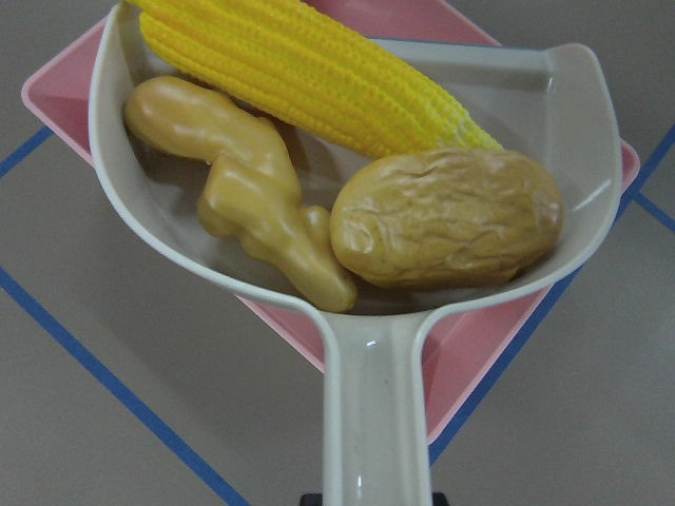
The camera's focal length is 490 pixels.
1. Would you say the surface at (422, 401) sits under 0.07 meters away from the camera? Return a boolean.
false
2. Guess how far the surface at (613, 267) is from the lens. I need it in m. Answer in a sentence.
The depth is 0.408 meters.
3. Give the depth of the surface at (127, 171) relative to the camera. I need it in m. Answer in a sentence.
I'd estimate 0.190 meters.
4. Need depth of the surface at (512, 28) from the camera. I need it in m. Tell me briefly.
About 0.454 meters.
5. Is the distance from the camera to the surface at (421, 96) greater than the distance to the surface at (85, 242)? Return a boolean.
false
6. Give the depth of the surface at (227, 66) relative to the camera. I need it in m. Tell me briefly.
About 0.197 meters from the camera.
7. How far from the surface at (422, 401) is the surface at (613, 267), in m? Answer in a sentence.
They're about 0.337 meters apart.
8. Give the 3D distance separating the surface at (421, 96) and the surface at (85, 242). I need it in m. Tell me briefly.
About 0.300 meters apart.
